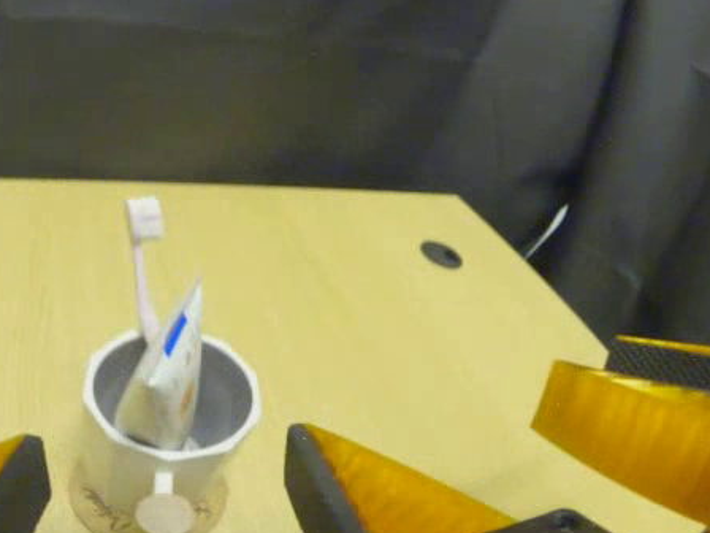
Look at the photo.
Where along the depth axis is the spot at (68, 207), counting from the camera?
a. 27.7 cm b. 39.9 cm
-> b.
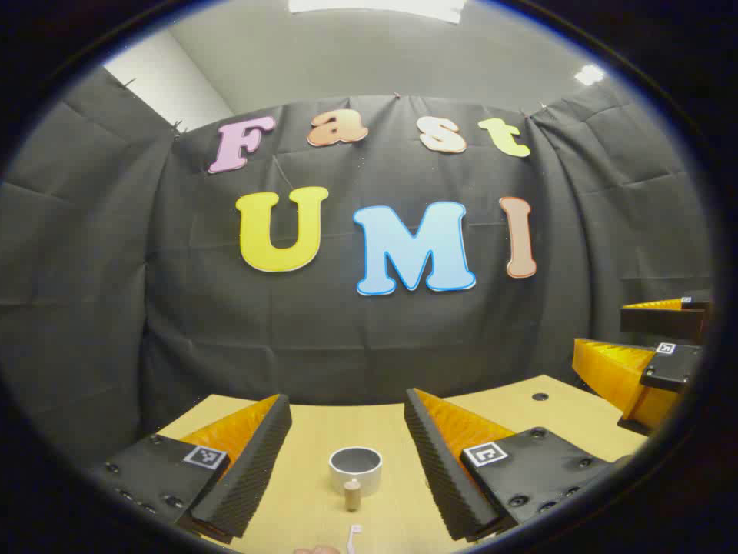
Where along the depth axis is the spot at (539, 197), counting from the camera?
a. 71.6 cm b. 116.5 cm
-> a.
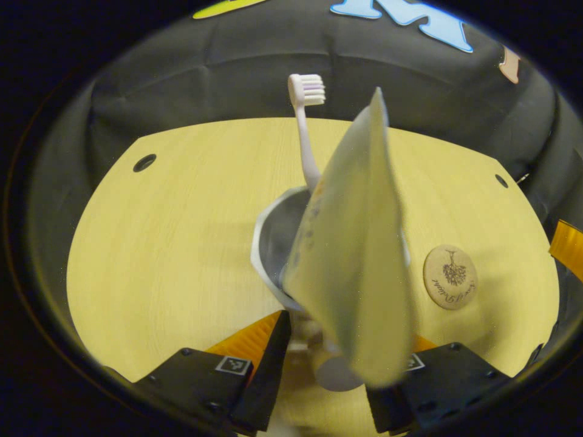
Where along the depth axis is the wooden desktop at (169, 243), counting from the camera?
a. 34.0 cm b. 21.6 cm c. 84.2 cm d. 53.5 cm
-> b.
